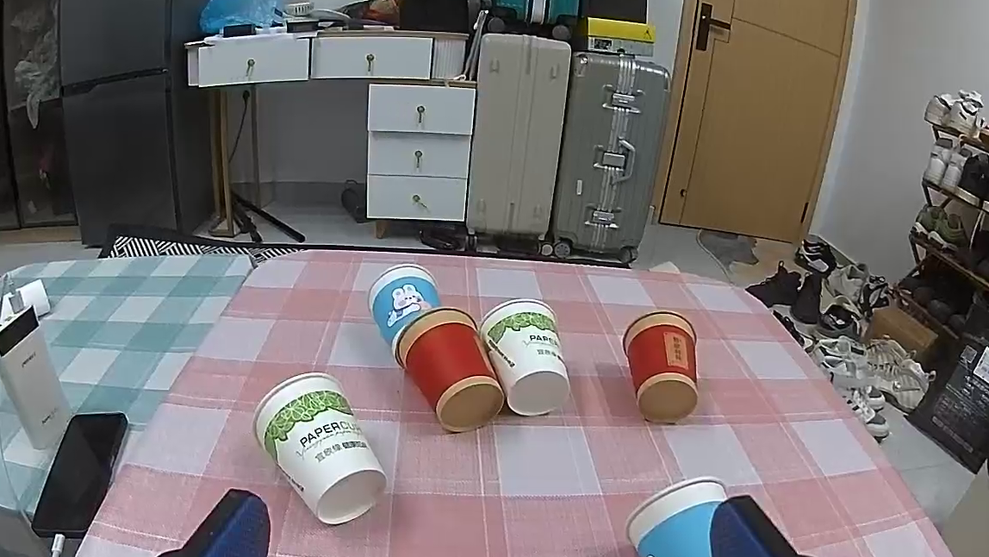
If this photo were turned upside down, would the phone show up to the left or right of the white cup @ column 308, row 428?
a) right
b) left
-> a
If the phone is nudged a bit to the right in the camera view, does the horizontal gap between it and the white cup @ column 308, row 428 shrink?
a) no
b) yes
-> b
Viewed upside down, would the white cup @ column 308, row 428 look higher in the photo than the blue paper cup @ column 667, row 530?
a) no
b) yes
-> a
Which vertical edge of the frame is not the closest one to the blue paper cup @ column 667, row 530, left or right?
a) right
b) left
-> b
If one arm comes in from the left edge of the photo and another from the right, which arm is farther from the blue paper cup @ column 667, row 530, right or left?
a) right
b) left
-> b
